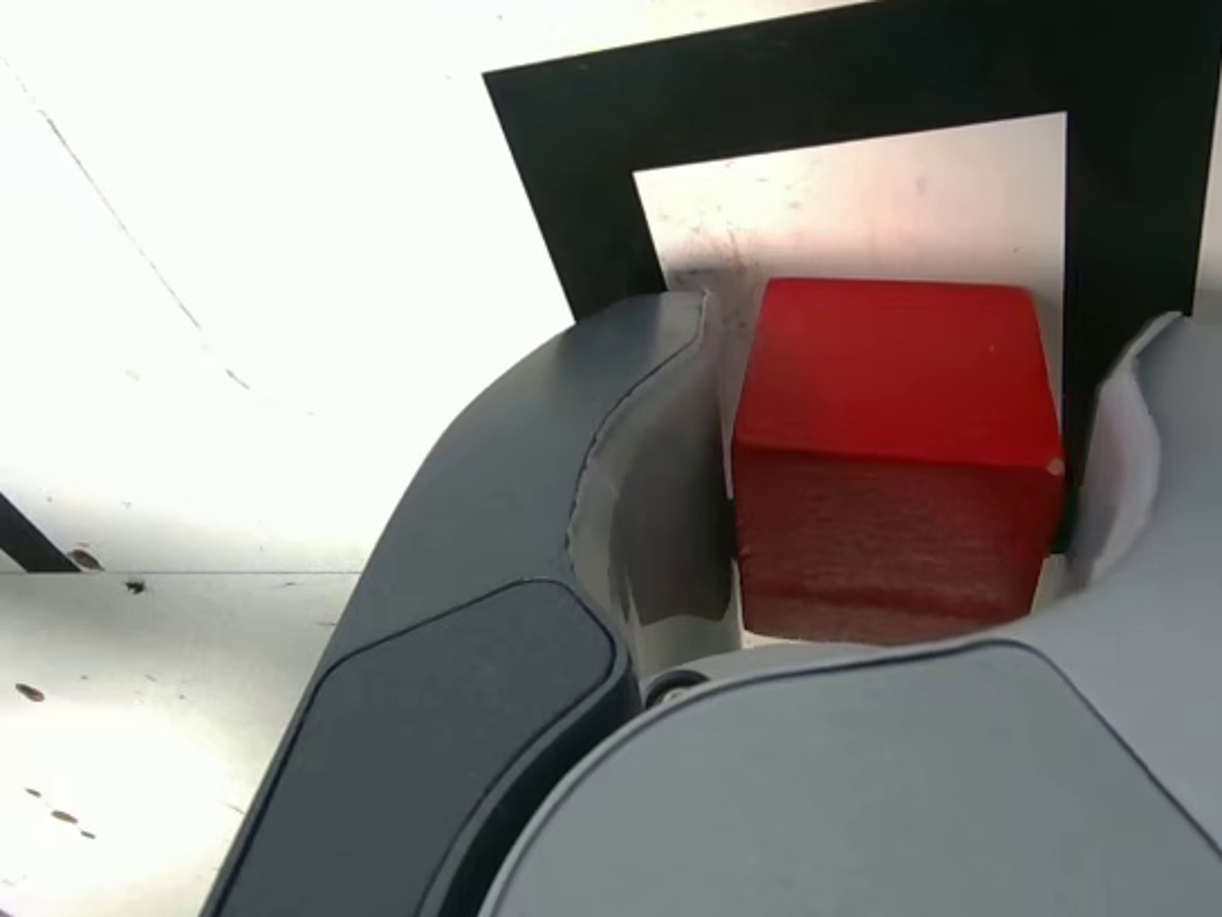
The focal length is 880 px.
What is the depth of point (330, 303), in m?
0.159
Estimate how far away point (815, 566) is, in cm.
11.8
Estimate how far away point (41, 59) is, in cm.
13.7
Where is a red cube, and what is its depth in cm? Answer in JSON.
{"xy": [900, 469], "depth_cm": 10.7}
